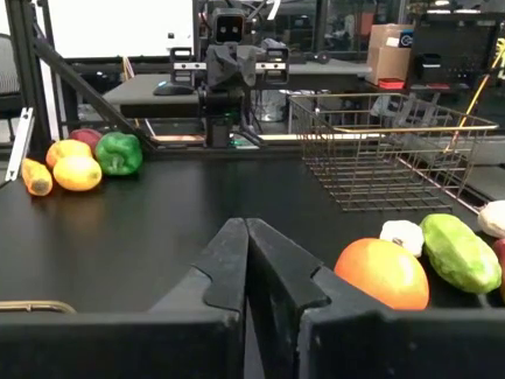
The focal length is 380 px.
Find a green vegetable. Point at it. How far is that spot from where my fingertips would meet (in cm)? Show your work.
Where the fingertips would meet: pixel (251, 234), depth ≈ 10.9 cm
Green vegetable: pixel (462, 257), depth ≈ 35.1 cm
Forward = object depth - fingertip depth = 35.1 - 10.9 = 24.2 cm
Right of the fingertips ≈ 22.2 cm
Down from the fingertips ≈ 6.3 cm
Straight-line distance = √(forward² + right² + down²) = √(24.2² + 22.2² + 6.3²) = 33.4 cm
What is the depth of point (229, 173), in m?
0.684
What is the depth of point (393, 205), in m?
0.553
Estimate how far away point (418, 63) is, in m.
2.322
